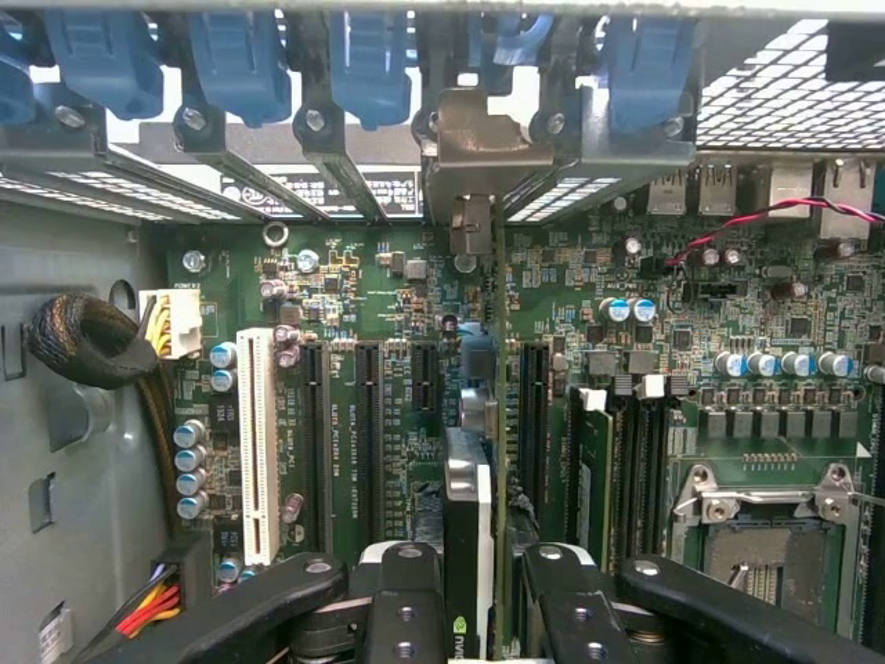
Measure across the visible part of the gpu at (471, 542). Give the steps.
True span ≈ 1.2 cm
Endpoints: (444, 543), (492, 542)
Span in the image = √((492 − 444)² + (543 − 542)²) = 48 px
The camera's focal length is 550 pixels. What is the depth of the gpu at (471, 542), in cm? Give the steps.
Depth = focal length × true span / span in the image = 550 × 1.2 / 48 = 13.8 cm
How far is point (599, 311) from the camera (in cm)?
20.6
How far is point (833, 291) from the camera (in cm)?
20.7
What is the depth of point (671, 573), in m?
0.097
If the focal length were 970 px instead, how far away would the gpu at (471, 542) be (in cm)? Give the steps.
Depth = focal length × true span / span in the image = 970 × 1.2 / 48 = 24.2 cm
